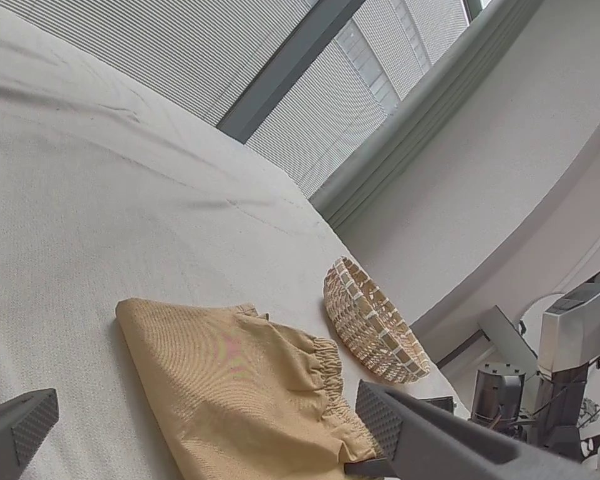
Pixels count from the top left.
range to the spot at pixel (315, 227)	1.16 metres
viewer distance to the spot at pixel (351, 75)	1.55 metres
distance the spot at pixel (315, 227) to the spot at pixel (345, 121)	0.86 metres
the spot at pixel (1, 91)/the spot at pixel (57, 274) closer to camera	the spot at pixel (57, 274)
